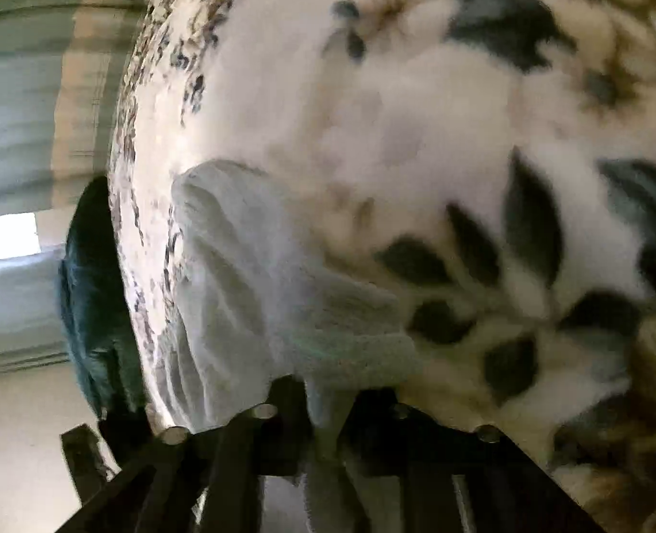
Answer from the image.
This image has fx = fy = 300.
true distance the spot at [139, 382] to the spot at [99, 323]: 213 mm
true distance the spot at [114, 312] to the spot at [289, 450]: 922 mm
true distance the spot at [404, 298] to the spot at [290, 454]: 61 mm
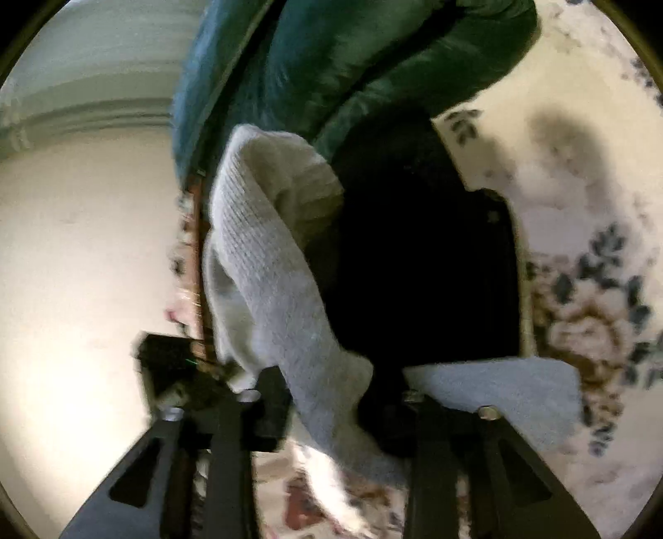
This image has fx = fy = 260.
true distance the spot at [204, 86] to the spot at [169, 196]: 1396 mm
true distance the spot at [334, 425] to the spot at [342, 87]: 219 mm
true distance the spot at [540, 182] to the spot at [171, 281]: 1612 mm
